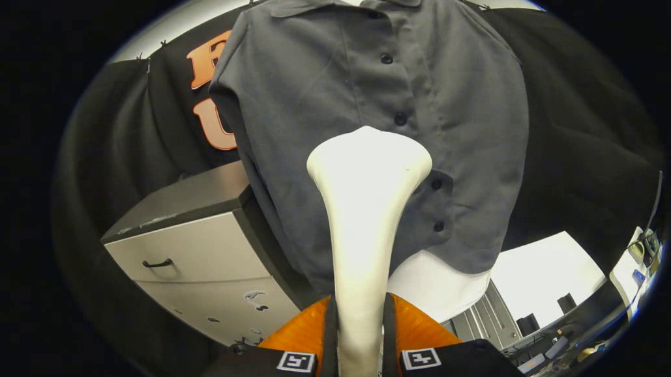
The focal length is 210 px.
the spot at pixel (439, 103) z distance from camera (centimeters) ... 23.7
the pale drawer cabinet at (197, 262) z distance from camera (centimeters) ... 31.4
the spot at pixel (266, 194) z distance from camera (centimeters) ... 28.4
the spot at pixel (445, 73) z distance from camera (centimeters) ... 22.1
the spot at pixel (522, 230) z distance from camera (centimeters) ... 96.1
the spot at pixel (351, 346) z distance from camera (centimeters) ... 9.2
